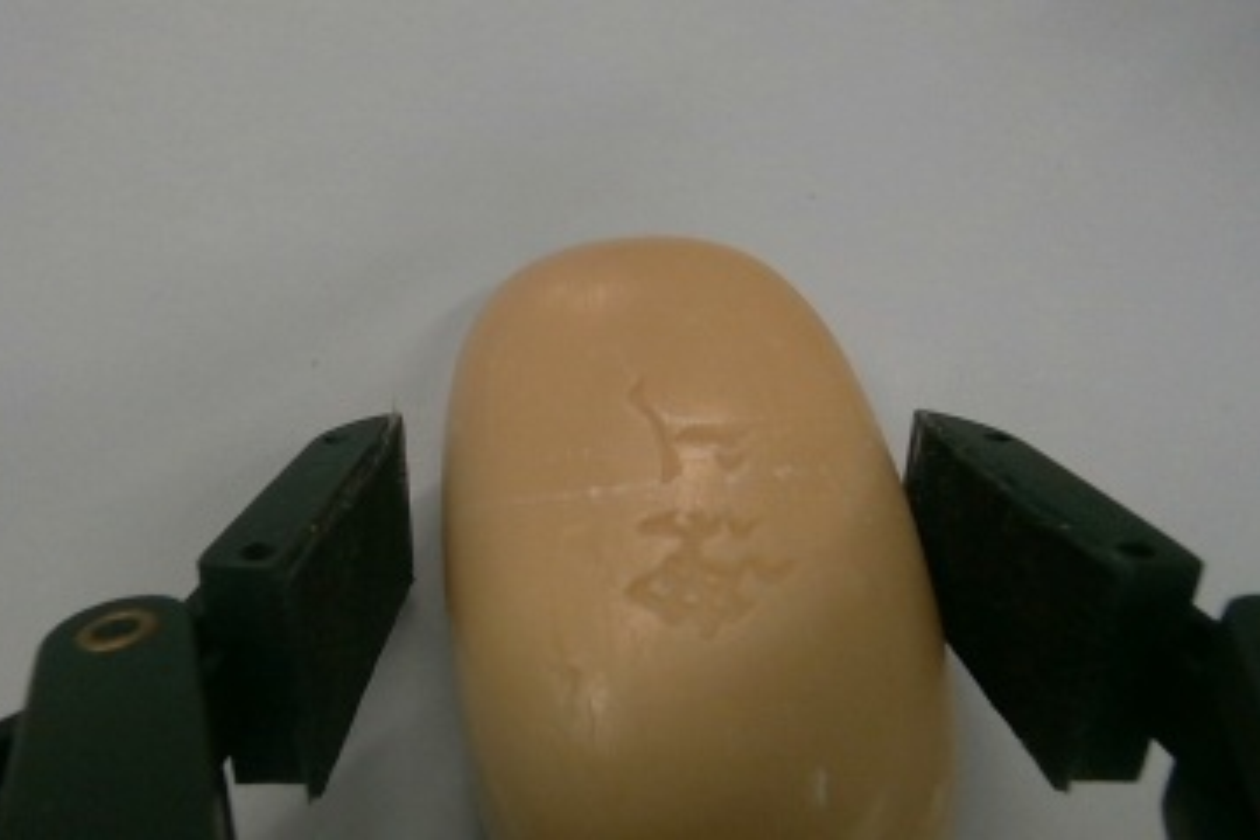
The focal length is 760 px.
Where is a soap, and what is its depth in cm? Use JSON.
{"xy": [694, 617], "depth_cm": 7.0}
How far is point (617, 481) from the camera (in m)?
0.08
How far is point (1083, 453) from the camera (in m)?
0.12
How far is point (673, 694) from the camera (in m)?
0.07
